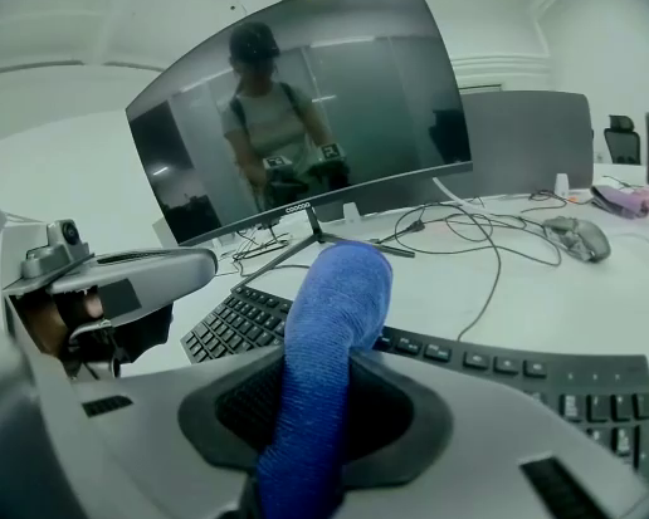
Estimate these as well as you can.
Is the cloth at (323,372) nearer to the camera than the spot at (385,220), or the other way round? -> The nearer one is the cloth at (323,372).
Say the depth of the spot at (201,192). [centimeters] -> Around 32.0 centimeters.
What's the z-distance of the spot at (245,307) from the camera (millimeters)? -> That's 242 millimeters.
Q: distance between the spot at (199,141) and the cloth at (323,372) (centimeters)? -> Straight line: 40.5 centimeters.
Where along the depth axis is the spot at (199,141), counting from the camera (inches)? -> About 10.8 inches from the camera.
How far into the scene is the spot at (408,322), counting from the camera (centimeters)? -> It's 18.3 centimeters away.
